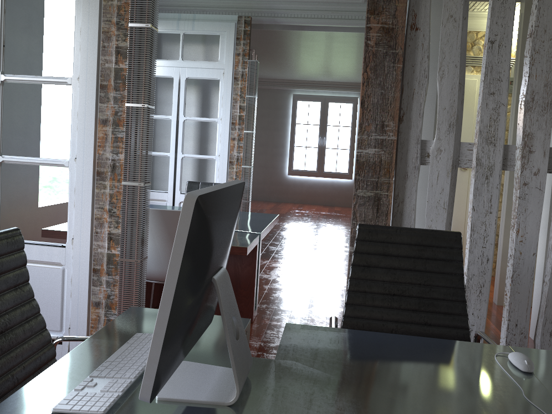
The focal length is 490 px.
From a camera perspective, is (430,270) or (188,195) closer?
(188,195)

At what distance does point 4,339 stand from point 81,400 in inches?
17.5

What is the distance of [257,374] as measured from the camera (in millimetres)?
1277

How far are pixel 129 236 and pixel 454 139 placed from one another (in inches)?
65.3

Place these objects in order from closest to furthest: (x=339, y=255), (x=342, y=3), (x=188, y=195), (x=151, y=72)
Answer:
(x=188, y=195) < (x=151, y=72) < (x=342, y=3) < (x=339, y=255)

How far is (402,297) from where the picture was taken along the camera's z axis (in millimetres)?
1971

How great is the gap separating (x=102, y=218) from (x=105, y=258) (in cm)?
21

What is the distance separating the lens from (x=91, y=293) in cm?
261

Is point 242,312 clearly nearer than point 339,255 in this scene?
Yes

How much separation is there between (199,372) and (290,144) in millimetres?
10881

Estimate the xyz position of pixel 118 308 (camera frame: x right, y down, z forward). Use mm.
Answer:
(-813, 526, 2574)

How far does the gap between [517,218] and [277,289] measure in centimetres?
274

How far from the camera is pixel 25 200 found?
8.68 ft

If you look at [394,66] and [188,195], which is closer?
[188,195]

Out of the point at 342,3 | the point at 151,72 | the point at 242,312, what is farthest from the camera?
the point at 342,3

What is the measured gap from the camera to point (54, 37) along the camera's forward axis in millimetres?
2527

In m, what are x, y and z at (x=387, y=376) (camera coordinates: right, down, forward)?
(0.29, 0.44, 1.31)

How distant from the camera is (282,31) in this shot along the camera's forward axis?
6.92 meters

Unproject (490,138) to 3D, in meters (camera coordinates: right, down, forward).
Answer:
(0.98, -0.31, 2.23)

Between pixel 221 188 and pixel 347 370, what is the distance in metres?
0.61

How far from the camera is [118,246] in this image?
8.41ft

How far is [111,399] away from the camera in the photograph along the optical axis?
1081 millimetres

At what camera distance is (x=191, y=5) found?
570cm
